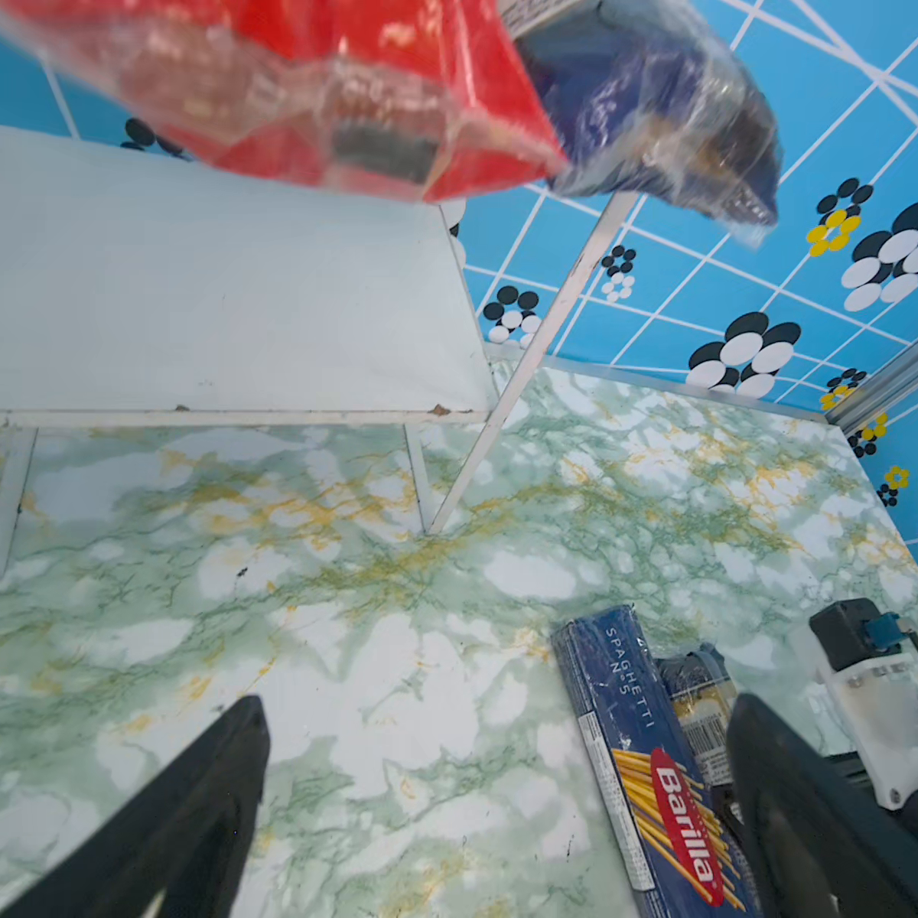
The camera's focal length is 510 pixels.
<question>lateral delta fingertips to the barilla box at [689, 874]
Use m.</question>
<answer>0.126 metres to the right</answer>
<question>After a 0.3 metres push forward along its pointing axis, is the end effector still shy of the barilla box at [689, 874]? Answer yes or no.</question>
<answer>No</answer>
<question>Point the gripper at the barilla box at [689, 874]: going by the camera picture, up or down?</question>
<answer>Down</answer>
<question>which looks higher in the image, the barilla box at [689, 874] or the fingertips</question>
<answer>The fingertips</answer>
